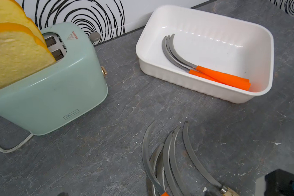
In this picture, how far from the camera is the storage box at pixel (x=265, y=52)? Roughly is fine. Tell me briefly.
It's about 403 millimeters away.
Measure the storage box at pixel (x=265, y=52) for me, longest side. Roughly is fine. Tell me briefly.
353 millimeters.
